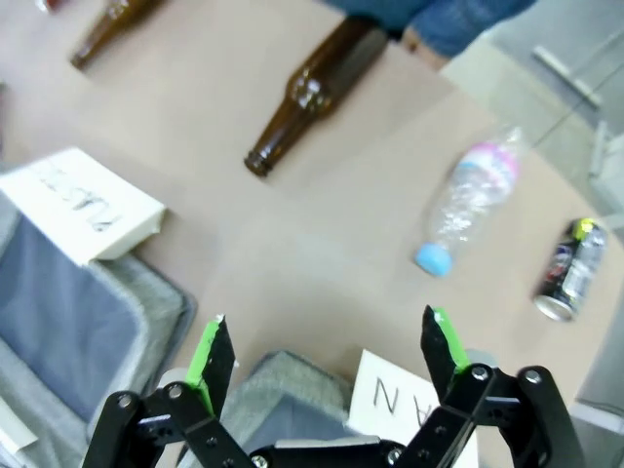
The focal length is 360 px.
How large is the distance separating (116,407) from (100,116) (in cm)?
34.3

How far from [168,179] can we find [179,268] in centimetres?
8.2

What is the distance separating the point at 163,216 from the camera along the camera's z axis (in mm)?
294

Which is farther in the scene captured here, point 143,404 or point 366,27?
point 366,27

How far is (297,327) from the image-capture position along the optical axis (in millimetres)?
270

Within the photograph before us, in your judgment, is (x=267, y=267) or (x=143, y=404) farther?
(x=267, y=267)

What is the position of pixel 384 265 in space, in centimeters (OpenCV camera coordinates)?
(6.1, 1.7, 26.9)

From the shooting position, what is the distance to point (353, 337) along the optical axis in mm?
266

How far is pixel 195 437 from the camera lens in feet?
0.258

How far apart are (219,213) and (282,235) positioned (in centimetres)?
5.6

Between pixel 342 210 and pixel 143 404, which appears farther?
pixel 342 210

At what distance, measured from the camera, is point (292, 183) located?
284 millimetres

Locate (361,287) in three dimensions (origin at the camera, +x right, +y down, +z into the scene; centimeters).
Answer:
(4.2, 3.3, 26.9)

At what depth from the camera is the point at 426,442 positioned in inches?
2.82

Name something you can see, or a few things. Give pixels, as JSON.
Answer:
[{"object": "grey CAN basket", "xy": [283, 375]}, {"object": "pink-labelled plastic bottle", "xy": [468, 200]}, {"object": "dark can", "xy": [573, 271]}]

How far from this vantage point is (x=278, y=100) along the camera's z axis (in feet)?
0.962

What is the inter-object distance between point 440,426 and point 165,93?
1.152 feet

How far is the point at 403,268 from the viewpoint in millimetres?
267
